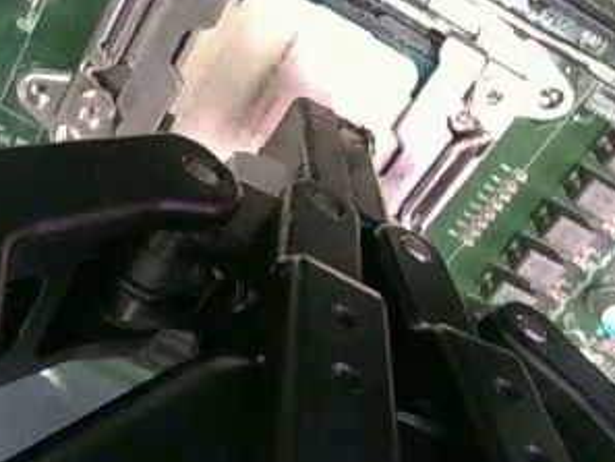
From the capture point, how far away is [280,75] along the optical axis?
167 millimetres

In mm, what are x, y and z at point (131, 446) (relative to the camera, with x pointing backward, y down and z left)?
(-72, 19, 16)

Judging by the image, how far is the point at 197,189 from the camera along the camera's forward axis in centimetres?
10.6

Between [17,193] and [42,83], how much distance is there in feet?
0.318

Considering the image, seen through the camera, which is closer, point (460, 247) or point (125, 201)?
point (125, 201)

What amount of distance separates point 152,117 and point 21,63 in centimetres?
3.2

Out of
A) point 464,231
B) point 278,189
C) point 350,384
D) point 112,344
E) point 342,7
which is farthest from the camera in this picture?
point 464,231

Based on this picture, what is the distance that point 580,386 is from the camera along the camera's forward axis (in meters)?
0.113

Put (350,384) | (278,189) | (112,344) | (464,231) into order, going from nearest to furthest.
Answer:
(350,384) → (112,344) → (278,189) → (464,231)

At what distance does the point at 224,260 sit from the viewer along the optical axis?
0.111 meters

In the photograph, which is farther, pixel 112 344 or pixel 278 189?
pixel 278 189

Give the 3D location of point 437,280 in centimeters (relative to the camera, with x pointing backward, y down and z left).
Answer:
(-12.2, 0.7, -1.9)

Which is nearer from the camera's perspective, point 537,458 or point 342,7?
point 537,458

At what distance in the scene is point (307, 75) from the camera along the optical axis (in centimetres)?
16.7

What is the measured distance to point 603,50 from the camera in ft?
0.563

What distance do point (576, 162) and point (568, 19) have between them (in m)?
0.034

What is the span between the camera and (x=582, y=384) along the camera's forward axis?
4.47 inches

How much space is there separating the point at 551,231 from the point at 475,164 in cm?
2.4

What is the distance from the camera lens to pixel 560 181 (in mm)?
188

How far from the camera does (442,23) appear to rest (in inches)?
6.53

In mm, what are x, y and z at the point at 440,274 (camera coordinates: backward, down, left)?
(-124, 6, -20)
